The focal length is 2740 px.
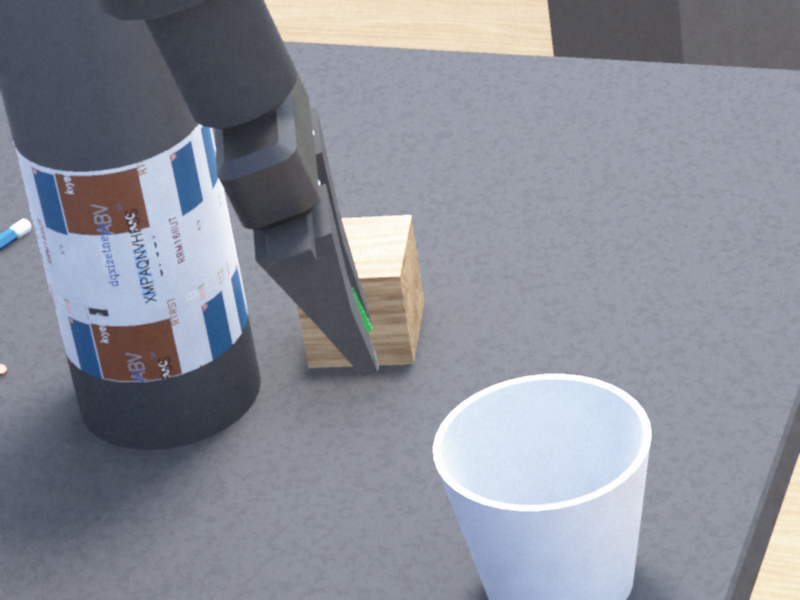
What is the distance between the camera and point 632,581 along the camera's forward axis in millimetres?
1157

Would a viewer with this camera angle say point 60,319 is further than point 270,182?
Yes

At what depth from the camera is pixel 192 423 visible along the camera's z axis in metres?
1.276

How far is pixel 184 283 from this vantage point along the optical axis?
1237 millimetres

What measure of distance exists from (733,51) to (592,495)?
5.351 ft

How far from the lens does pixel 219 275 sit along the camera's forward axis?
125.2 centimetres

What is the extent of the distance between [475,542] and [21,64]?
0.924 feet

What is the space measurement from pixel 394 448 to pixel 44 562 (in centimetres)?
16.7

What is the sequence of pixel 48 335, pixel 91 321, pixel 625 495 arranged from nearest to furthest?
pixel 625 495, pixel 91 321, pixel 48 335

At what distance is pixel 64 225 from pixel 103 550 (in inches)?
5.76

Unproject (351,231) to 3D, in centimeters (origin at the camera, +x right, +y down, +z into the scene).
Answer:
(-2.3, -3.3, 131.9)

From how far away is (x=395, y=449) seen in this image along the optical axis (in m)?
1.259

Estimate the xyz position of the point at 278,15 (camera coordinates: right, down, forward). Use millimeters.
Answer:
(-147, -344, 3313)

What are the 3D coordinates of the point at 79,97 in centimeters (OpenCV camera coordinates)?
(-13.7, -8.7, 117.3)

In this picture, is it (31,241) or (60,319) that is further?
(31,241)

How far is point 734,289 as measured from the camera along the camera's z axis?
4.353ft

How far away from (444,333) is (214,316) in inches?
5.06

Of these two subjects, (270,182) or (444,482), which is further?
(444,482)

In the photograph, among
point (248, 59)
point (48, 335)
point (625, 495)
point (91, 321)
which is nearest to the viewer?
point (248, 59)

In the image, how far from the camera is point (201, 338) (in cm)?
125.6

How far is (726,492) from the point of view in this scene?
3.946 feet

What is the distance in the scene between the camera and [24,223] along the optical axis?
1.448 metres

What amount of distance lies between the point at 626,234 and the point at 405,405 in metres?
0.166
